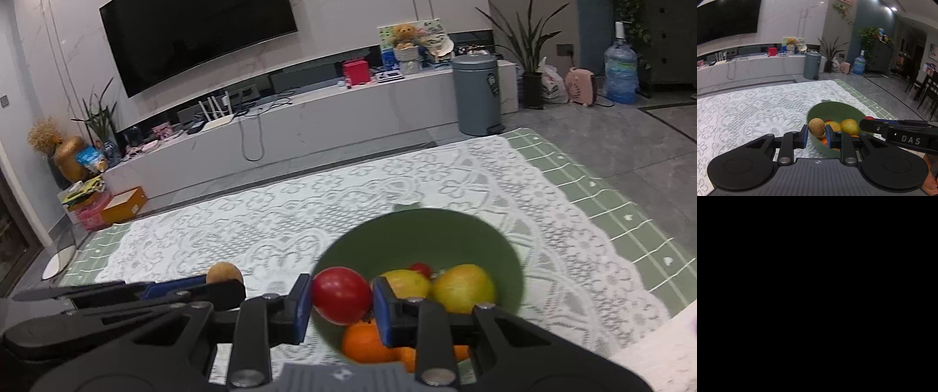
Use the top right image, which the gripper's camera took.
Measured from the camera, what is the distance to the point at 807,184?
0.139 ft

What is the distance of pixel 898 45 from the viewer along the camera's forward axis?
324.1 cm

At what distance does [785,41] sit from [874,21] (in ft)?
7.961

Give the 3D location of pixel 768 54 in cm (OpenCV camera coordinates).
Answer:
(-79.1, -73.8, 157.4)

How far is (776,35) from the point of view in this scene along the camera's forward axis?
5.039ft

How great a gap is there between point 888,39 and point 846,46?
171.1 centimetres

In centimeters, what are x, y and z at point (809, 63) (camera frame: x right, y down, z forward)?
(-13.5, -56.4, 165.9)

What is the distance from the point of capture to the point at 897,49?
3.301m

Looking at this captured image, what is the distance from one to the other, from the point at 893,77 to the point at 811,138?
401.0 centimetres

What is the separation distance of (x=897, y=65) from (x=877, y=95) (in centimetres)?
343.4

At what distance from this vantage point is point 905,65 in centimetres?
362.0

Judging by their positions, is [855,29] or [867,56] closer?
[855,29]

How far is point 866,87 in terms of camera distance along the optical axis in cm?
191.2

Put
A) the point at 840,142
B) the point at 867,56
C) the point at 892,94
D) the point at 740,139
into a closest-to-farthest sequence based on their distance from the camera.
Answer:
the point at 840,142, the point at 740,139, the point at 892,94, the point at 867,56

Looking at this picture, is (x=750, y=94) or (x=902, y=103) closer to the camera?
(x=750, y=94)

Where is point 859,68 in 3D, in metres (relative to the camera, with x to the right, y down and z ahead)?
(0.946, -0.752, 2.390)

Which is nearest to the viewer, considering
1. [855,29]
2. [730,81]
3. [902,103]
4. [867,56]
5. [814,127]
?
[814,127]

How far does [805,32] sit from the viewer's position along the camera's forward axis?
1.756m

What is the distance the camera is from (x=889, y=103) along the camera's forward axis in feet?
5.126

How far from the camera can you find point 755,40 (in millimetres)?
1405

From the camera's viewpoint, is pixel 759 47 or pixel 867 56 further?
pixel 867 56

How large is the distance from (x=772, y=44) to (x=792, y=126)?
1766 millimetres

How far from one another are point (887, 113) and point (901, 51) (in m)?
5.003
